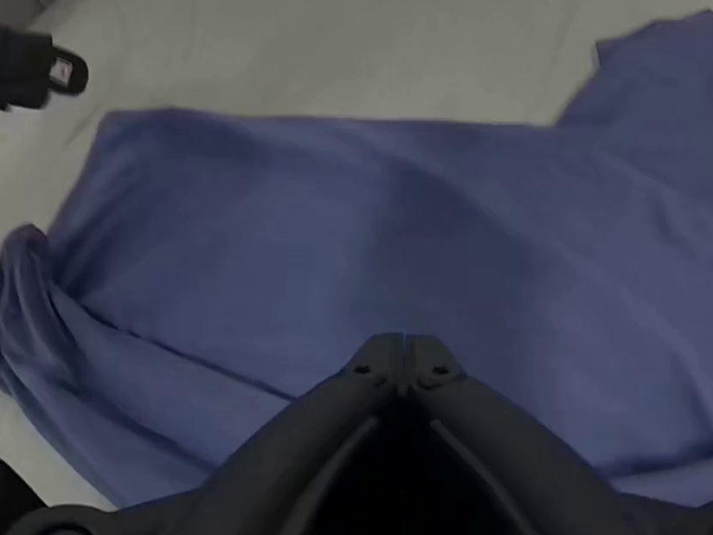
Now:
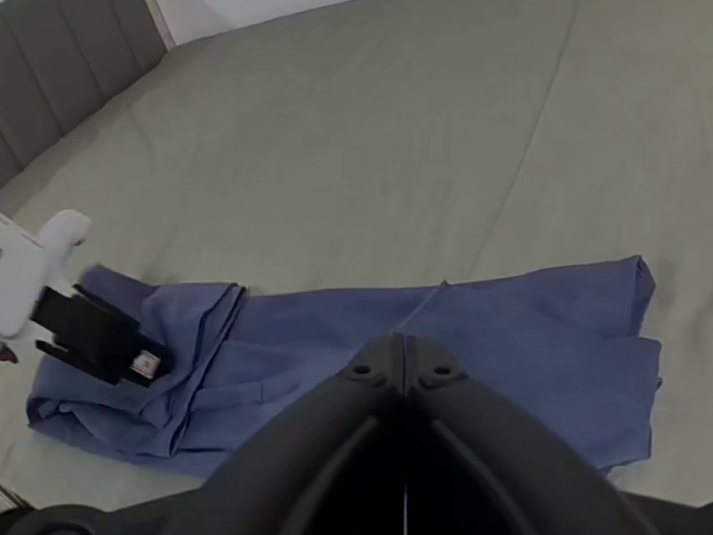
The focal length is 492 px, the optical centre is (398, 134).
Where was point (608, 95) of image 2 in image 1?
[659, 0]
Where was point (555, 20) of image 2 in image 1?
out of view
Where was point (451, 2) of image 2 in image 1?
out of view
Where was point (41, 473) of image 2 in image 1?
[12, 434]
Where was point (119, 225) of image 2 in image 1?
[83, 128]
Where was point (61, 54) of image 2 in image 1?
out of view
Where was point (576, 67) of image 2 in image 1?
out of view
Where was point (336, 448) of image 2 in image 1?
on the gripper
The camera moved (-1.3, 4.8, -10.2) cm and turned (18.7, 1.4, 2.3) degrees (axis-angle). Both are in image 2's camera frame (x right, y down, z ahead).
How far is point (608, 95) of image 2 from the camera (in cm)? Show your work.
In image 1: (659, 0)
Lens distortion: too large to triangulate
Depth ≈ 52.6 cm
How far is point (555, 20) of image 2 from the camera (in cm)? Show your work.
In image 1: out of view, so can't triangulate
Depth ≈ 76.3 cm
